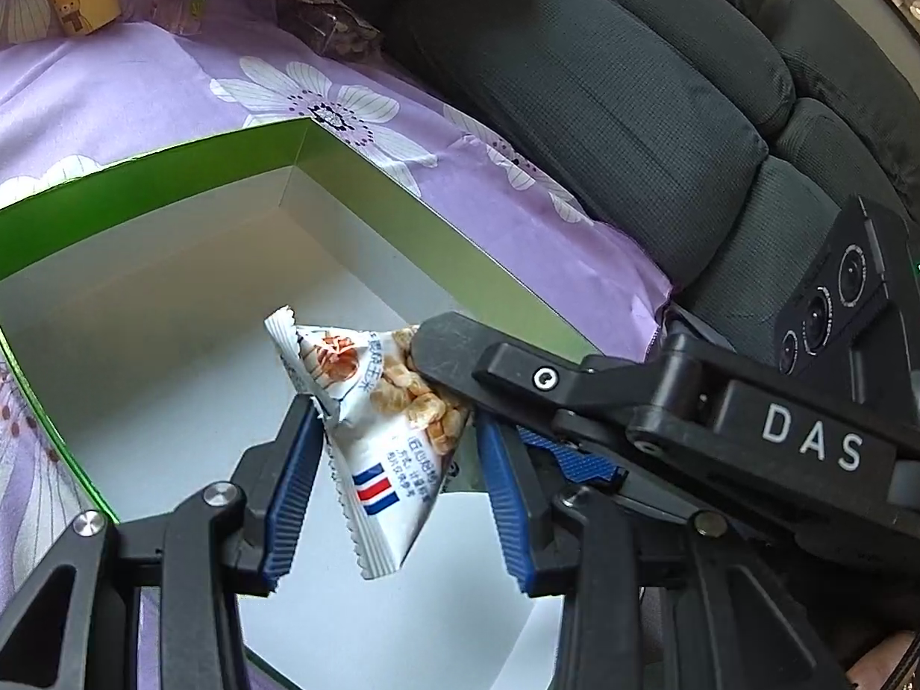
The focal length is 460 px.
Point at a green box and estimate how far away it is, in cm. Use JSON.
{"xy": [138, 164], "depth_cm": 16.8}
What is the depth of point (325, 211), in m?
0.274
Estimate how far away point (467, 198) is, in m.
0.456
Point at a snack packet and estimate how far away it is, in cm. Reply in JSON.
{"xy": [384, 440], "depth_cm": 11.1}
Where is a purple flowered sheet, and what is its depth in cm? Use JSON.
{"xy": [332, 52], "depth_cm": 54.2}
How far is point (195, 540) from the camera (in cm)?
6.3
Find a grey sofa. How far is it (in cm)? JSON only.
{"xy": [630, 89], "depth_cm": 59.3}
